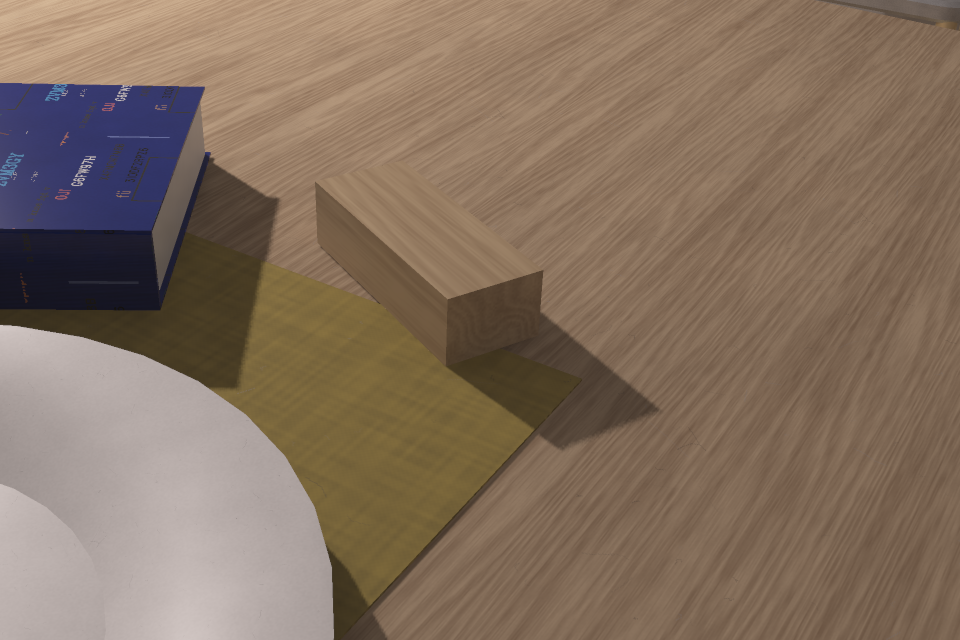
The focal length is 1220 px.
Query: distance the surface at (92,377) and the surface at (303,620)
A: 11.4 cm
B: 5.5 cm
Result: A
Query: How far off is the surface at (46,623) from whoever took this picture?
A: 28.0 cm
B: 59.4 cm
Result: A
Query: the depth at the surface at (257,401)?
A: 23.4 cm
B: 55.4 cm
C: 36.0 cm
Result: C
Query: Estimate how far from the lens the surface at (275,496) is.
A: 30.4 cm
B: 15.3 cm
C: 7.7 cm
D: 60.3 cm
Result: A
Query: How much distance separates the camera from the surface at (371,517)?
A: 62.4 cm
B: 32.0 cm
Result: B
Query: How far off is the surface at (92,377) from whoever took this picture?
A: 6.6 cm
B: 19.9 cm
C: 34.4 cm
D: 11.5 cm
Result: C
Query: Verify: the surface at (303,620) has smaller depth from the camera than the surface at (754,25).
A: Yes
B: No
Result: A
